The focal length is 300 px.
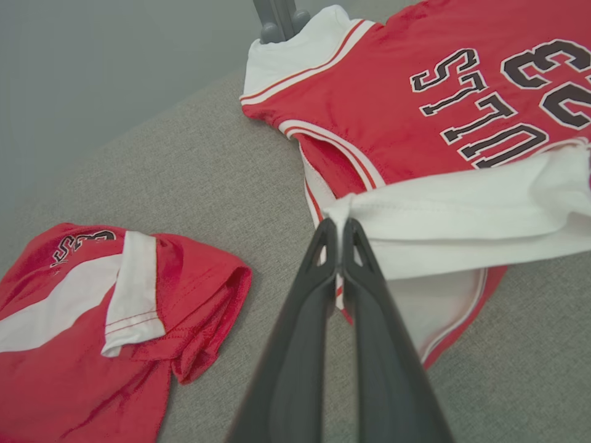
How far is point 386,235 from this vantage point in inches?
4.46

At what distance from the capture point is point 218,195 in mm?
260

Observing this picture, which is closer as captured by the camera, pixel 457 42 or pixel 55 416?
pixel 55 416

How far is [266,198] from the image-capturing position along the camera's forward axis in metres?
0.24

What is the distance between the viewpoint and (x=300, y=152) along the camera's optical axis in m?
0.25

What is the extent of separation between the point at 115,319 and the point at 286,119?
0.18 m

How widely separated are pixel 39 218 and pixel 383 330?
384 millimetres

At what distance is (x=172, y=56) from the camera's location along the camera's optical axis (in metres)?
0.57

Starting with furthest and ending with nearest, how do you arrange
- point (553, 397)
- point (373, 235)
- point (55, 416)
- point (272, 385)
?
point (55, 416)
point (553, 397)
point (373, 235)
point (272, 385)

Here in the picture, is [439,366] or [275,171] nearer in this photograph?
[439,366]

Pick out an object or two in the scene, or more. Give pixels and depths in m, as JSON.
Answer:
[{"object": "sleeve", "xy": [478, 210], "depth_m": 0.116}]

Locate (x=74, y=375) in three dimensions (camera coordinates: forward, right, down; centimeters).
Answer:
(18.7, -12.9, 9.0)

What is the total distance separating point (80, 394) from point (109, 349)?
0.114 feet

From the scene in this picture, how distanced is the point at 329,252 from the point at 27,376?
0.22 meters

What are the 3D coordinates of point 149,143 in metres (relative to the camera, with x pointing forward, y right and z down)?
(0.328, -0.152, -0.083)

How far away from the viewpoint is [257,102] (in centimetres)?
28.3

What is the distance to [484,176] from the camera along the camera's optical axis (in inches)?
4.98

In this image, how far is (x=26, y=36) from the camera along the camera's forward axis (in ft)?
1.51
